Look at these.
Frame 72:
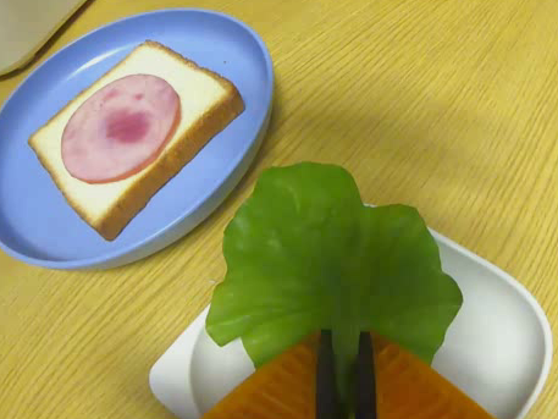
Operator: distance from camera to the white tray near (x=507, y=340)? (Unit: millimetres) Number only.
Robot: 145
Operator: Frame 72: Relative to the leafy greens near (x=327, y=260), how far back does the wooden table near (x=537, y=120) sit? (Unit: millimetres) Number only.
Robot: 45
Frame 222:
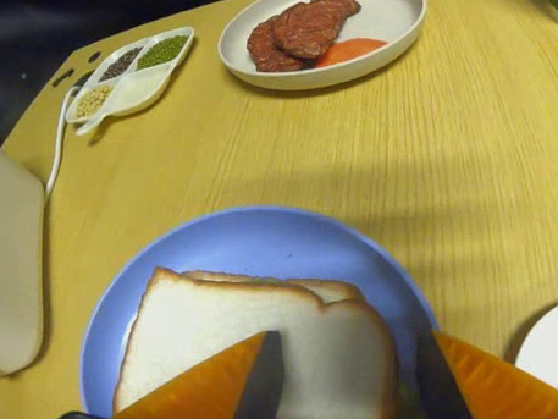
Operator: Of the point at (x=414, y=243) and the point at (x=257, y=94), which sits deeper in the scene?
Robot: point at (x=257, y=94)
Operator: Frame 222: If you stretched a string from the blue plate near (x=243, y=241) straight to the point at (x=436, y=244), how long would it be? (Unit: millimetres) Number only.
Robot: 109
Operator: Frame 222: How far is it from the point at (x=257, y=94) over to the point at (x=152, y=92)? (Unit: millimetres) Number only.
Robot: 123
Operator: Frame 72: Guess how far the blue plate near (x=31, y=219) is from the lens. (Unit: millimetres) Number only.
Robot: 216
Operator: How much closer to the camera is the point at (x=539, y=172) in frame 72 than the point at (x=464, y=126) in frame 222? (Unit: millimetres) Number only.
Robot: 58
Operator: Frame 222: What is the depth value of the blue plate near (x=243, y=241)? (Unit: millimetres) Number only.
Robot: 231
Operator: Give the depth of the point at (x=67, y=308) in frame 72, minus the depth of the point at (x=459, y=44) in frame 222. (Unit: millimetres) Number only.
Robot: -91
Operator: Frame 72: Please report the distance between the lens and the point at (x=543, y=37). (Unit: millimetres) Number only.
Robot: 234
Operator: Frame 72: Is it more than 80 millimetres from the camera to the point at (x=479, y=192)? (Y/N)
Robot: Y.
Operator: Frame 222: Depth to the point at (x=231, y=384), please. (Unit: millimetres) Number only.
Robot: 118
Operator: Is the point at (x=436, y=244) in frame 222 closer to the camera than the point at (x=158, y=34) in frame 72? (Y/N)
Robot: Y.
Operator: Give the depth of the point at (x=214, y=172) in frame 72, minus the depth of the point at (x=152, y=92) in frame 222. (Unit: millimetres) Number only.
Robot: -170
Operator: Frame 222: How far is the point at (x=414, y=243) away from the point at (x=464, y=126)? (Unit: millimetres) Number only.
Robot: 103
